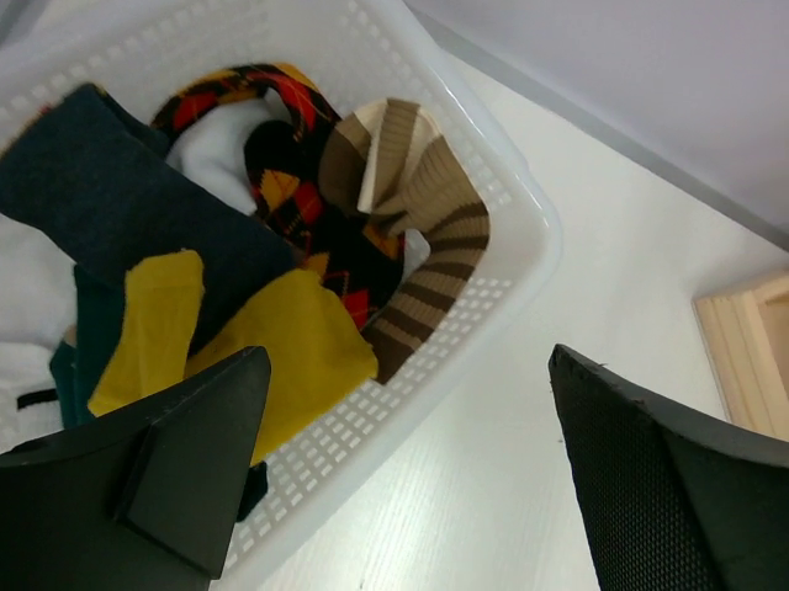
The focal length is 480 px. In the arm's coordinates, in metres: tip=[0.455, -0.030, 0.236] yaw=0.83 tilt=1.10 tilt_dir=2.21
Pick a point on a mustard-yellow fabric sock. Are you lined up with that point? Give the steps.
Mustard-yellow fabric sock: at (322, 357)
Where the gripper would land, going straight down: (336, 370)
Offset right in the image ≈ -0.007 m
Offset up in the image ≈ 0.007 m
Image right, in the arm's axes = (cos(yaw), sin(yaw)) = (cos(0.83), sin(0.83)) = (0.675, 0.738)
Image up, in the arm's axes = (-sin(yaw), cos(yaw)) = (-0.738, 0.675)
Move = offset right * image right + offset up * image up = -0.007 * (0.675, 0.738) + 0.007 * (-0.738, 0.675) = (-0.010, 0.000) m
Goal = tip + move = (0.455, -0.030) + (-0.010, 0.000) = (0.445, -0.030) m
Length of the move = sqrt((-0.010)^2 + 0.000^2) = 0.010 m
Lined up (within 0.02 m)? 0.010 < 0.02, so yes
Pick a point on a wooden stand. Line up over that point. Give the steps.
Wooden stand: at (744, 319)
Where the gripper would land, going straight down: (336, 370)
Offset right in the image ≈ 0.379 m
Offset up in the image ≈ 0.051 m
Image right, in the arm's axes = (cos(yaw), sin(yaw)) = (cos(0.83), sin(0.83)) = (0.675, 0.738)
Image up, in the arm's axes = (-sin(yaw), cos(yaw)) = (-0.738, 0.675)
Move = offset right * image right + offset up * image up = 0.379 * (0.675, 0.738) + 0.051 * (-0.738, 0.675) = (0.218, 0.314) m
Goal = tip + move = (0.455, -0.030) + (0.218, 0.314) = (0.673, 0.284) m
Length of the move = sqrt(0.218^2 + 0.314^2) = 0.382 m
Already lined up (within 0.02 m)? 0.382 >= 0.02, so no
